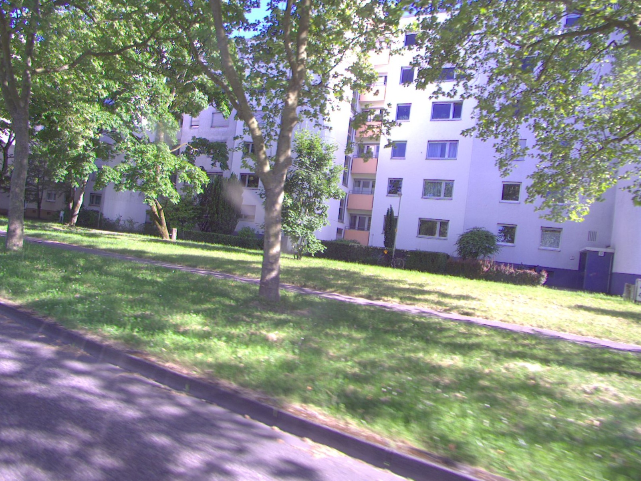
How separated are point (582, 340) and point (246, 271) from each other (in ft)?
35.5

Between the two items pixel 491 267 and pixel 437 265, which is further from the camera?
pixel 437 265

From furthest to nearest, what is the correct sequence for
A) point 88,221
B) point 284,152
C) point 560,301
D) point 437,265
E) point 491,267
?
1. point 88,221
2. point 437,265
3. point 491,267
4. point 560,301
5. point 284,152

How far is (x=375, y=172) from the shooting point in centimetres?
3059

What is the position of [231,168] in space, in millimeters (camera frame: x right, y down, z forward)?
(-8170, -6329, 36923)

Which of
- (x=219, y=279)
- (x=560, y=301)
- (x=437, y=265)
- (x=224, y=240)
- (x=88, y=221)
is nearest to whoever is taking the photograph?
(x=219, y=279)

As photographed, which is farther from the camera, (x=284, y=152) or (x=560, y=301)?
(x=560, y=301)

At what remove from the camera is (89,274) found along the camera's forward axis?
30.3 feet

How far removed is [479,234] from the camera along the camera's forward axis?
24.5 m

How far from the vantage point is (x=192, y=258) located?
17.2 metres

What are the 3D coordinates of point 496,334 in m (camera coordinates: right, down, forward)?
(3.86, 1.96, 8.45)

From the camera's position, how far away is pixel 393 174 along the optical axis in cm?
2990

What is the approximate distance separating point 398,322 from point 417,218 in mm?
21277

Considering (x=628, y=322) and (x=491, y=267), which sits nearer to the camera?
(x=628, y=322)

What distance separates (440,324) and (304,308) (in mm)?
3112

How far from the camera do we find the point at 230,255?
66.5 ft

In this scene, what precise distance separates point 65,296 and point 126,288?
160 cm

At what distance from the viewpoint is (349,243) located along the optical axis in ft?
84.4

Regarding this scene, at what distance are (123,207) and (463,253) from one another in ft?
101

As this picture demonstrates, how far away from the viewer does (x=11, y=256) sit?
10.3 metres

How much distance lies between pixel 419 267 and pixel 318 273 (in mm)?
9623

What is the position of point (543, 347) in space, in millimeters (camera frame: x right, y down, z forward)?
(4467, 2058, 7707)

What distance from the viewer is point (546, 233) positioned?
25138 mm
